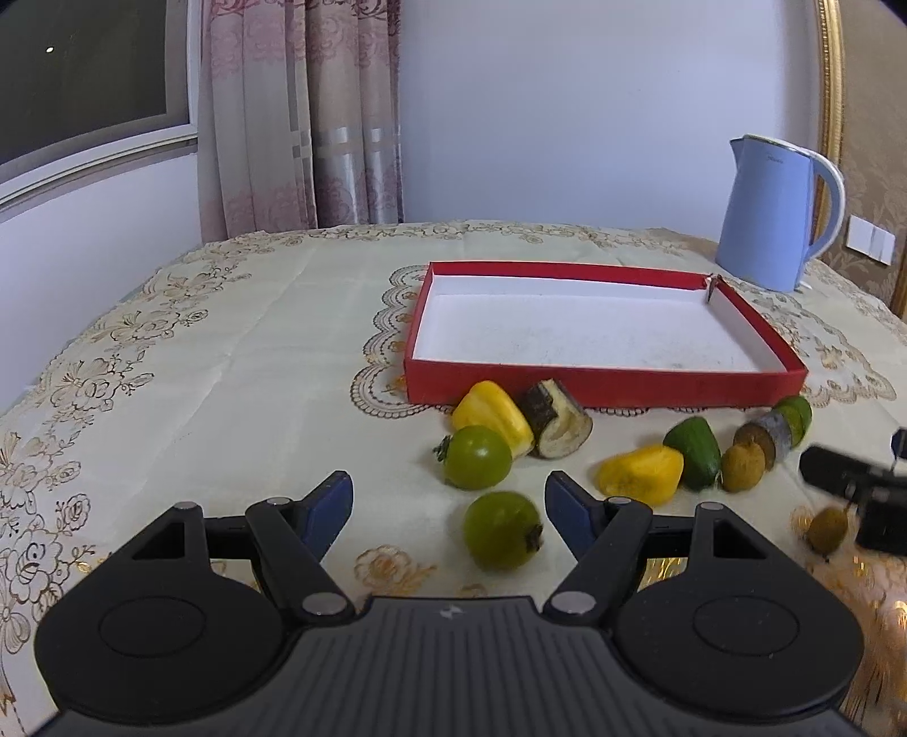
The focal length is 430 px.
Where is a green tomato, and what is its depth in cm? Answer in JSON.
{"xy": [477, 456], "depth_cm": 20.6}
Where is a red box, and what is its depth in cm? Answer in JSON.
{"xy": [624, 336], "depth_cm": 35.2}
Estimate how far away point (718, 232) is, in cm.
101.8
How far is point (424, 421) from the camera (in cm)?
26.6
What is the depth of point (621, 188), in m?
1.07
